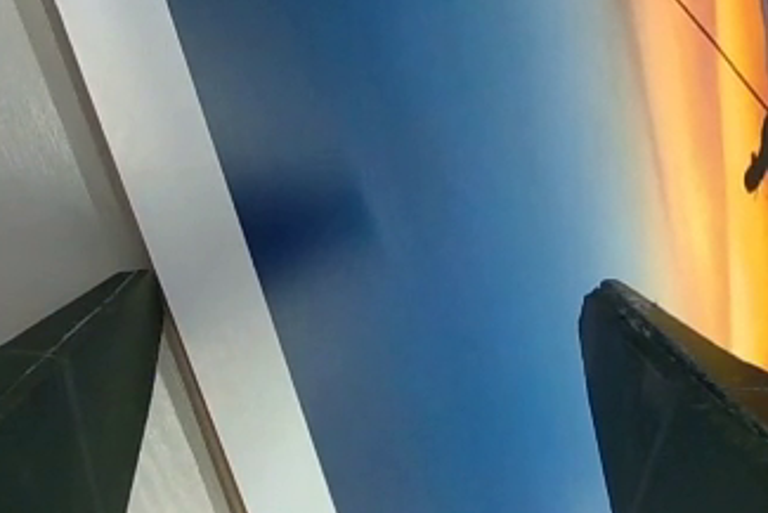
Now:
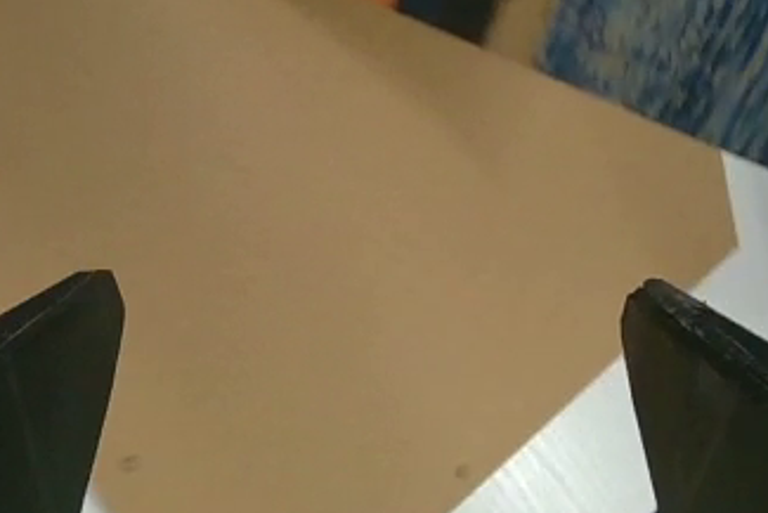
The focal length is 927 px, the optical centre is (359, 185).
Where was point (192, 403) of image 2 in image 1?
out of view
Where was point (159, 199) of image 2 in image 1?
out of view
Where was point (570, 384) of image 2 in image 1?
out of view
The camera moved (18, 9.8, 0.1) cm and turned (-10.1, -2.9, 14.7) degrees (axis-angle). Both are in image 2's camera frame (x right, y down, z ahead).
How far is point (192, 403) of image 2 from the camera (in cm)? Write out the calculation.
In image 1: out of view, so can't triangulate
Depth by eye ≈ 28.8 cm
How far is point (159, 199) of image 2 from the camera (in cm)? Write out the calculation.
In image 1: out of view, so can't triangulate
Depth by eye ≈ 27.0 cm
